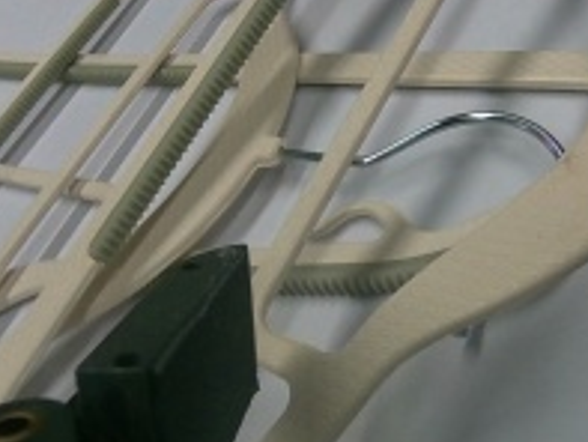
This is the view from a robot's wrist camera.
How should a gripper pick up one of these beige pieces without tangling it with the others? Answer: Grip one bar firmly and lift it slowly, checking that it isn't caught on the pieces around it.
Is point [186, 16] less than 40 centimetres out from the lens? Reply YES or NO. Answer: YES
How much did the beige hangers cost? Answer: Can't tell from the photo.
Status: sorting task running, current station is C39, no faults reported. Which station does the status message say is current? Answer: The current station is C39.
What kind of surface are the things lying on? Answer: They are on a plain, pale grey surface.
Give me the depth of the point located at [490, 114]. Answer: Roughly 15.4 centimetres from the viewpoint.
